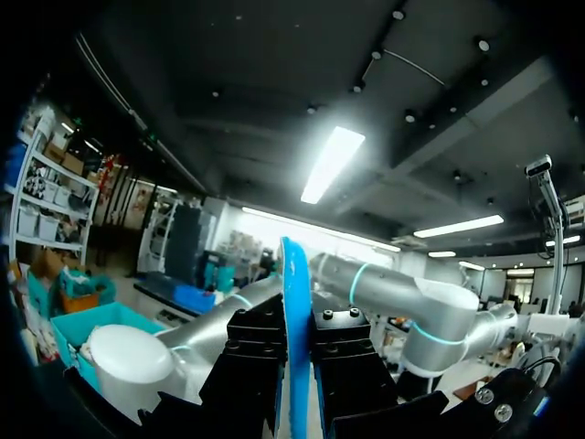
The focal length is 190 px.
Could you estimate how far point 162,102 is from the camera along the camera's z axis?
1.91 meters

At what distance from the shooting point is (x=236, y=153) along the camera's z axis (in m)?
3.30

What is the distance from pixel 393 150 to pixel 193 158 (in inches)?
136.20

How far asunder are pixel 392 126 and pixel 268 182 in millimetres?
2862

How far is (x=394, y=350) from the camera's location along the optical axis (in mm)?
1958

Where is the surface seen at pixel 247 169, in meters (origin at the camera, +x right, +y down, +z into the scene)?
(-1.043, -1.134, 3.780)

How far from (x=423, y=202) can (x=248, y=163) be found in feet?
11.04

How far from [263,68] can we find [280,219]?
354.9 centimetres

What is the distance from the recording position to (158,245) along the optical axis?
3.24m

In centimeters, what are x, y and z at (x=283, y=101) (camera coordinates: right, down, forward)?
(-17.7, -153.3, 206.4)

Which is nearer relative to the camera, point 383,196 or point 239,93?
point 239,93

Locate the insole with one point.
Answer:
(294, 347)

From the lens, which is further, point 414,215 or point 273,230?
point 273,230

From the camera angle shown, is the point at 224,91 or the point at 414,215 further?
the point at 414,215

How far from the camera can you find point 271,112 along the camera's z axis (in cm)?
228.6

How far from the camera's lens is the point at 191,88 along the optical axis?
6.310 feet

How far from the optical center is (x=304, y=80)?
167.7 cm

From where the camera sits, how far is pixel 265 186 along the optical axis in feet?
14.31
